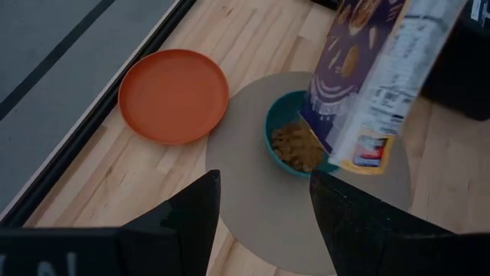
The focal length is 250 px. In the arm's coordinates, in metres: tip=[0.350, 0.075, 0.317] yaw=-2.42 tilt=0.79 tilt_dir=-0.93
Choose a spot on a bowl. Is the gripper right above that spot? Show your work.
Bowl: at (283, 113)
Going straight down, the gripper lands at: (237, 236)
Gap right in the picture ≈ 0.077 m
Gap up in the picture ≈ 0.200 m
Picture right, in the arm's axes = (cos(yaw), sin(yaw)) = (cos(-2.42), sin(-2.42)) = (-0.751, -0.661)
Picture up, in the arm's axes = (-sin(yaw), cos(yaw)) = (0.661, -0.751)
Move = gap right × picture right + gap up × picture up = 0.077 × (-0.751, -0.661) + 0.200 × (0.661, -0.751) = (0.074, -0.201) m
Target = tip + move = (0.350, 0.075) + (0.074, -0.201) = (0.424, -0.126) m
Length of the move = √(0.074² + (-0.201)²) = 0.214 m
Lined up (within 0.02 m)? 0.214 ≥ 0.02, so no
